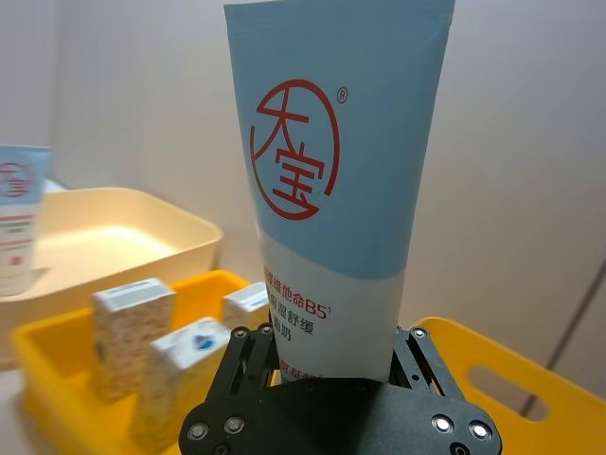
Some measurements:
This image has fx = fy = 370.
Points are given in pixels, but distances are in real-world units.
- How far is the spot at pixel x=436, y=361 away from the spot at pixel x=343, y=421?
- about 4.9 cm
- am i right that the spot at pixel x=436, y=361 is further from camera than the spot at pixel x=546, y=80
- no
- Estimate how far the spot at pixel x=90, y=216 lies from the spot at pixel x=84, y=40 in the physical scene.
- about 34.8 cm
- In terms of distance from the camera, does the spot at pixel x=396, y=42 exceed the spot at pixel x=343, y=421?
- no
